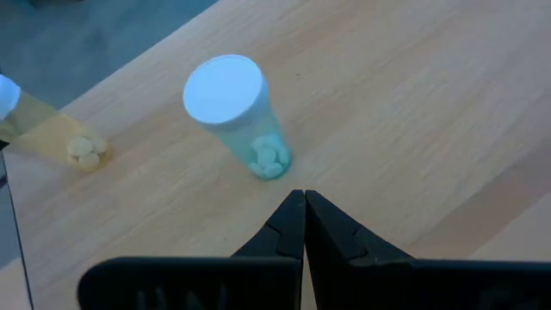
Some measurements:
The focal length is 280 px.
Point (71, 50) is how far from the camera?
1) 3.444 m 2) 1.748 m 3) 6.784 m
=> 2) 1.748 m
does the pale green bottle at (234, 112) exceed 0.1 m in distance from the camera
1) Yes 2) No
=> 2) No
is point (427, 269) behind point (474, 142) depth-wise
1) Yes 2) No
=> 2) No
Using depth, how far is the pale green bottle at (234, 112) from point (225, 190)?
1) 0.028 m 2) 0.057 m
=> 2) 0.057 m
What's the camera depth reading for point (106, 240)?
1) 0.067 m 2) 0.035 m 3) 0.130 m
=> 3) 0.130 m
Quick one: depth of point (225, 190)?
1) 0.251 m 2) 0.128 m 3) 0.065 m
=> 2) 0.128 m
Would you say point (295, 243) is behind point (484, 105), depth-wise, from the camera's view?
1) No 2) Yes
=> 1) No
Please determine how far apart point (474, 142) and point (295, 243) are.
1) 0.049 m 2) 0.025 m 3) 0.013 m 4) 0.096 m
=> 4) 0.096 m
